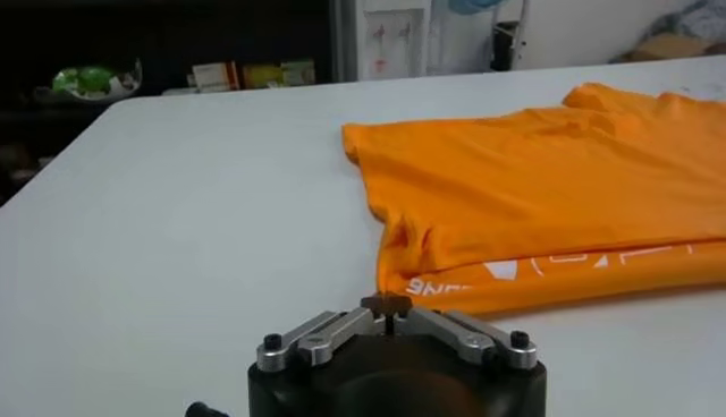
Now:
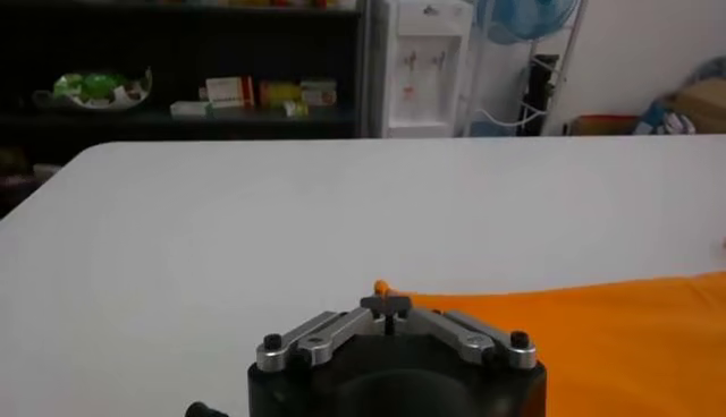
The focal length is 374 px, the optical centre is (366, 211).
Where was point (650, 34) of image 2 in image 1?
out of view
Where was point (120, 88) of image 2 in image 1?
[115, 79]
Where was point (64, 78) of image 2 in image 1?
[61, 73]
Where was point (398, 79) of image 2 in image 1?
[369, 54]
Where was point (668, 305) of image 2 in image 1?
[522, 155]
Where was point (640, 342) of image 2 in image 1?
[496, 172]
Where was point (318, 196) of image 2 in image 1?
[293, 119]
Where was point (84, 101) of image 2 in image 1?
[81, 94]
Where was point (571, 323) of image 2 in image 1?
[455, 166]
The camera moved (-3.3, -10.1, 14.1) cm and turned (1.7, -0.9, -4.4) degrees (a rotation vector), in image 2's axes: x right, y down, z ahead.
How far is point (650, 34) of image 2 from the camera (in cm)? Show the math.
Match in image 1: out of view, so can't triangulate
Depth: about 174.3 cm
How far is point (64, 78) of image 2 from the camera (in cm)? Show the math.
Match in image 1: (61, 73)
Lens distortion: small
With the camera's turn undone = (61, 73) rotated by (-1.7, 0.9, 4.4) degrees = (85, 65)
Shift in x = 85 - 64 = 21 px
Pixels from centre = 85 - 366 = -281 px
Depth = (focal length * move right - pixels from centre * move ahead) / shift = (374 * (-3.3) - (-281) * 14.1) / 21 = (-1234.2 - (-3962.1)) / 21 = 2727.9 / 21 = 129.9 cm
